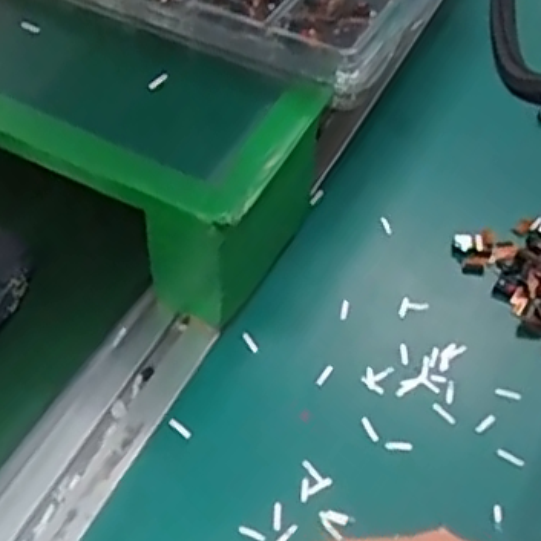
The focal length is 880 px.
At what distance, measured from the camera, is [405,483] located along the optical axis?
0.387m

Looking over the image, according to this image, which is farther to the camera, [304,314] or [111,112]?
[304,314]

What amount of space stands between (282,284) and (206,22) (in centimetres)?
13.7

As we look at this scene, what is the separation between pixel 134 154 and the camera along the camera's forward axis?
1.256 feet

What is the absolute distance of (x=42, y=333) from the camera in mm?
446

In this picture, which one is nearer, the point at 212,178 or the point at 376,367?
the point at 212,178

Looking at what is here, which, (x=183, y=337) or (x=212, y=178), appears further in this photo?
(x=183, y=337)

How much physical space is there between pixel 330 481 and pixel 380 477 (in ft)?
0.073

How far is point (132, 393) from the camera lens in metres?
0.418

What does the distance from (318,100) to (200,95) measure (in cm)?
5.4

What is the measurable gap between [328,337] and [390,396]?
4.1 centimetres

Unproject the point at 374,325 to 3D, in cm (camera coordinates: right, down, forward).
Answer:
(5.1, 2.7, 43.8)

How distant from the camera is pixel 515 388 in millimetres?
418

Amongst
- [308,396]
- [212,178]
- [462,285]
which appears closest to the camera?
[212,178]

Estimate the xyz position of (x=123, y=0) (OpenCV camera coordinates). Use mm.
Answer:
(-74, -136, 432)

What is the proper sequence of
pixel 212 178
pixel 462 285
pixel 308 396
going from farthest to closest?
pixel 462 285 → pixel 308 396 → pixel 212 178

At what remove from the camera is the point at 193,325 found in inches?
17.27

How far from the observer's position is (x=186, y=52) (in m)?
0.420

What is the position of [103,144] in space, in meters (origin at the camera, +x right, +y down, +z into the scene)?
(-0.074, -0.056, 0.387)

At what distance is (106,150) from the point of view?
1.257ft

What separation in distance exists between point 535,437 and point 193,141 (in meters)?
0.199

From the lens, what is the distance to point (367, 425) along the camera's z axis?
15.90 inches

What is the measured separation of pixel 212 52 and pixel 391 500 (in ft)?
0.713
